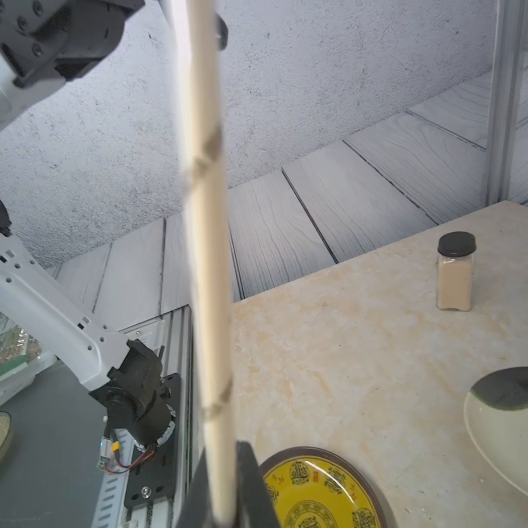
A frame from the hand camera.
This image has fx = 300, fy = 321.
the spice jar observed depth	0.399 meters
length of the spice jar	0.108 meters
